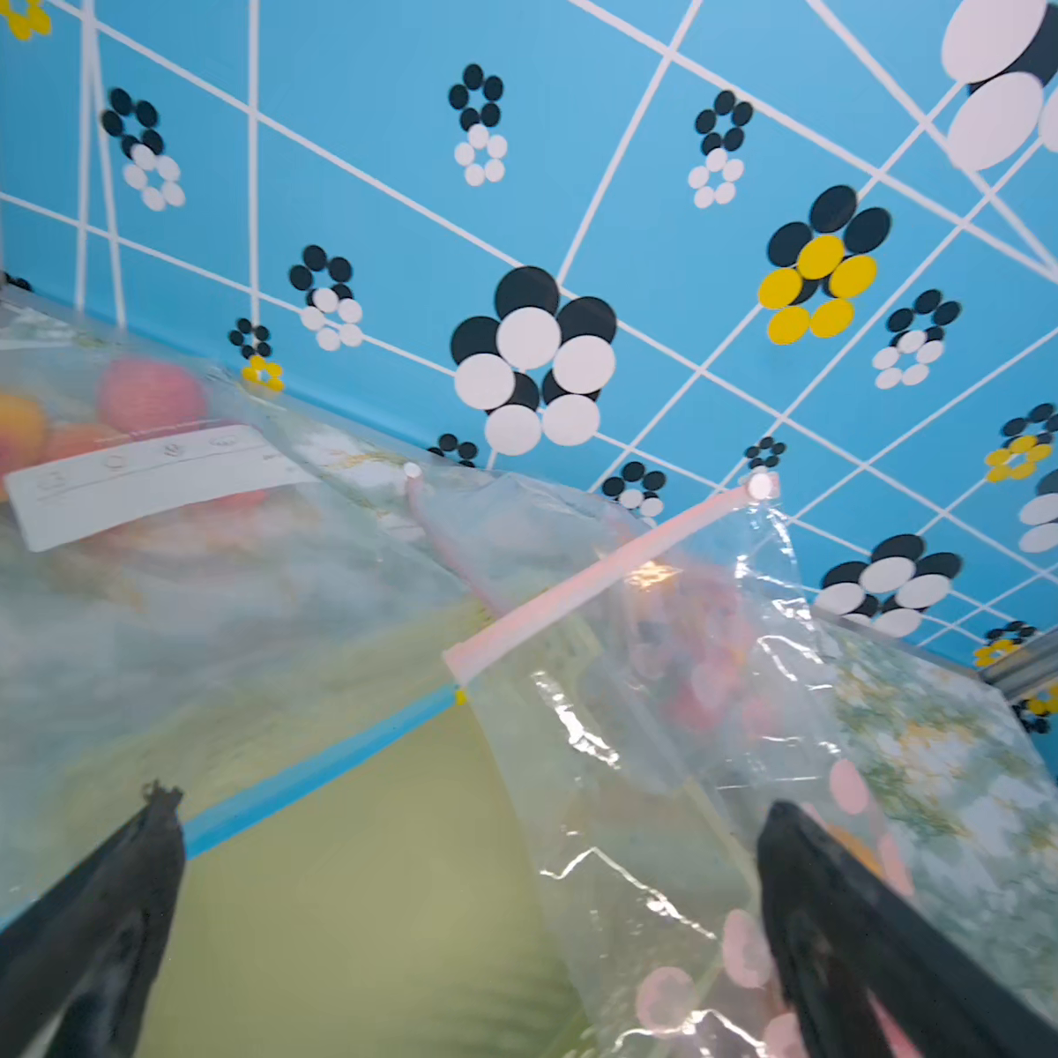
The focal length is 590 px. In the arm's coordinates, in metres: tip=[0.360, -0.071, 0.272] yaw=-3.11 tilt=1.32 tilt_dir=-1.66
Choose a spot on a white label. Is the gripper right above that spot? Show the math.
White label: pixel (152, 494)
Going straight down, the gripper lands at: (208, 1056)
Gap right in the picture: about -0.100 m
Gap up in the picture: about 0.191 m
Picture right, in the arm's axes = (cos(yaw), sin(yaw)) = (cos(-3.11), sin(-3.11)) = (-1.000, -0.032)
Picture up, in the arm's axes = (-sin(yaw), cos(yaw)) = (0.032, -1.000)
Move = gap right * picture right + gap up * picture up = -0.100 * (-1.000, -0.032) + 0.191 * (0.032, -1.000) = (0.106, -0.188) m
New position = tip + move = (0.360, -0.071) + (0.106, -0.188) = (0.466, -0.259) m
Distance to move = sqrt(0.106^2 + (-0.188)^2) = 0.216 m
Lined up (within 0.02 m)? 0.216 >= 0.02, so no
